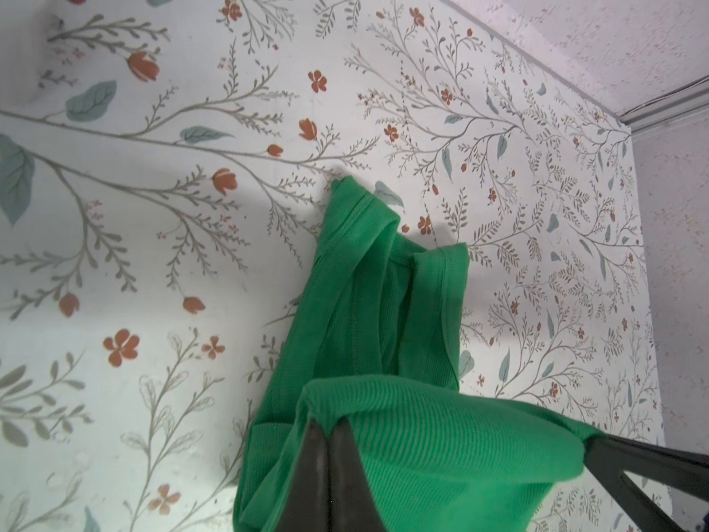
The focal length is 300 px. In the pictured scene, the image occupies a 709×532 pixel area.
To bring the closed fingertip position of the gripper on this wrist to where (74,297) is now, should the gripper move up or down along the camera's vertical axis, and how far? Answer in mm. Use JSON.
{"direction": "up", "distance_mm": 36}

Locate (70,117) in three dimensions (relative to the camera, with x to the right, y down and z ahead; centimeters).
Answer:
(-14.8, -7.3, 14.3)

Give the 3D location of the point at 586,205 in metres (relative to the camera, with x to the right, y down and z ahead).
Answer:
(0.317, -0.079, 0.437)

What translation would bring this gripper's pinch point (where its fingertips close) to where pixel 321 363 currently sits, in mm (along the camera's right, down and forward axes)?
(-14, 9, 100)

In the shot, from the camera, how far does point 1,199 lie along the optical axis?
0.415ft

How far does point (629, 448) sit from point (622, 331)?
0.38 metres

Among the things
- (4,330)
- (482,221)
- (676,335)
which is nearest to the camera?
(4,330)

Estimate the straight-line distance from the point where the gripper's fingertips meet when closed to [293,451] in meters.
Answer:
0.02

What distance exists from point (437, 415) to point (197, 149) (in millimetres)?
183

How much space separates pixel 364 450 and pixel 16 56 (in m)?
0.23

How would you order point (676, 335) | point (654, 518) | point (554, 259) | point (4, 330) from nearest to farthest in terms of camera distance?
1. point (4, 330)
2. point (654, 518)
3. point (554, 259)
4. point (676, 335)

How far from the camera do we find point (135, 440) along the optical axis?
0.481ft

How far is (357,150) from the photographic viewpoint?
239mm

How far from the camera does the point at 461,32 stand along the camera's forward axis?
1.073ft

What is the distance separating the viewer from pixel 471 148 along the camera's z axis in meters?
0.32

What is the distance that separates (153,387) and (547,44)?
578mm

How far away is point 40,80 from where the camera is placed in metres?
0.14

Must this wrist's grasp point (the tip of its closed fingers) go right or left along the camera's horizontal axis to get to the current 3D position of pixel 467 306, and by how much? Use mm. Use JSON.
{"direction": "right", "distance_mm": 113}

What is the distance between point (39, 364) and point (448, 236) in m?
0.29

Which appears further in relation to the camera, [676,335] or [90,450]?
[676,335]

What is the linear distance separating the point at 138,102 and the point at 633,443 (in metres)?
0.32

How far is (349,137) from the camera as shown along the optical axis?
0.24 meters

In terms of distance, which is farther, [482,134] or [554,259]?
[554,259]

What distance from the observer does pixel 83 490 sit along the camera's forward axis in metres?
0.13

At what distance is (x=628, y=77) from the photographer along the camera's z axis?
504mm

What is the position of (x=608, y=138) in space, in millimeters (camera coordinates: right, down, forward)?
(393, -186, 497)

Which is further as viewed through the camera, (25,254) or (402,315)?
(402,315)
